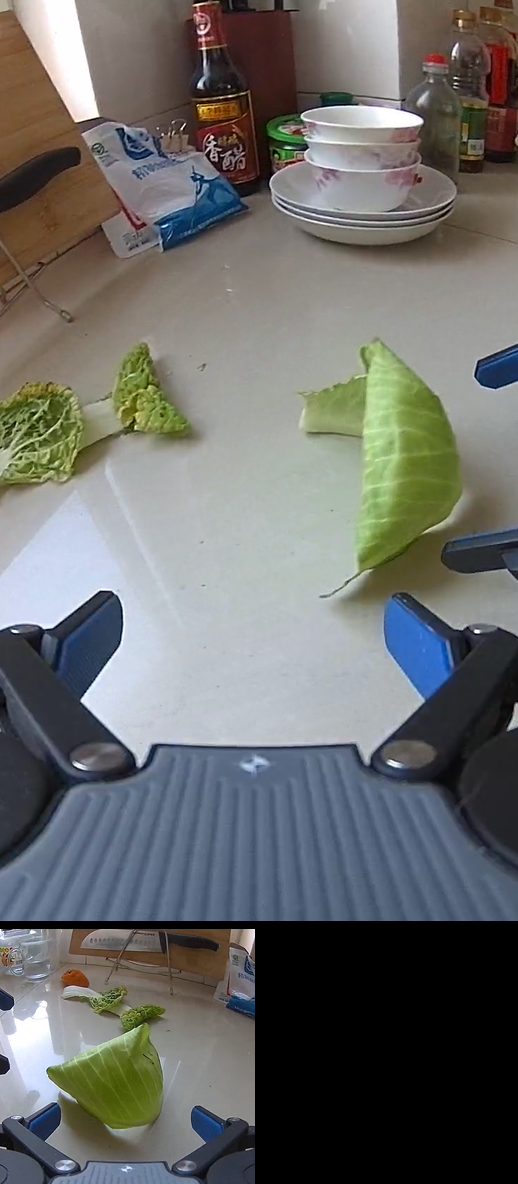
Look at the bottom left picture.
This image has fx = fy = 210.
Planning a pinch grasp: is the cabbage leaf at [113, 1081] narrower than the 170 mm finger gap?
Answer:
yes
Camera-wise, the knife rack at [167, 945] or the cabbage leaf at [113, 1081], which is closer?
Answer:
the cabbage leaf
